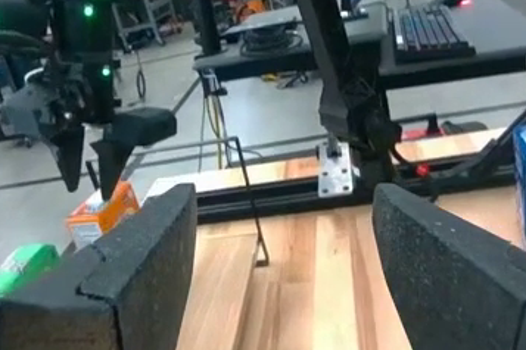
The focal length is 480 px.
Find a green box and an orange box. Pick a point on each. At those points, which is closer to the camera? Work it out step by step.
Green box: at (34, 258), depth ≈ 43.2 cm
Orange box: at (96, 216), depth ≈ 49.0 cm
Depths: 43.2 < 49.0
Closer to the camera: green box
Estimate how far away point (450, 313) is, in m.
0.074
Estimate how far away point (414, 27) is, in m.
1.183
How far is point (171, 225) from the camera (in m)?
0.082
